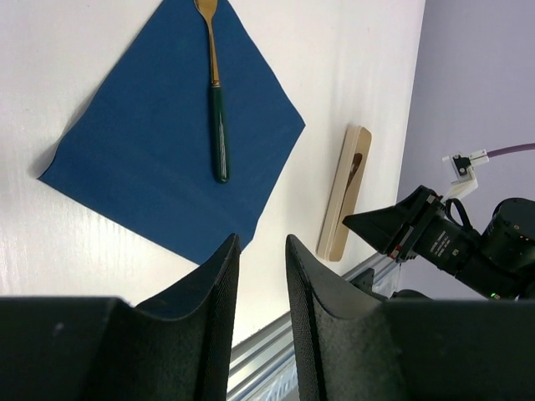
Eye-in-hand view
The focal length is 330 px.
[request] Which image half, right or left, should the arm drop a lid in so it shares a side with the beige holder at <357, 142>?
[reply] right
[request] If the robot grabbed at the view's centre and missed the navy napkin at <132, 160>, which way should the next attempt move, left or right?
[reply] left
[request] Would the navy napkin at <132, 160> have to move rightward in the picture to reach its centre?
[reply] yes
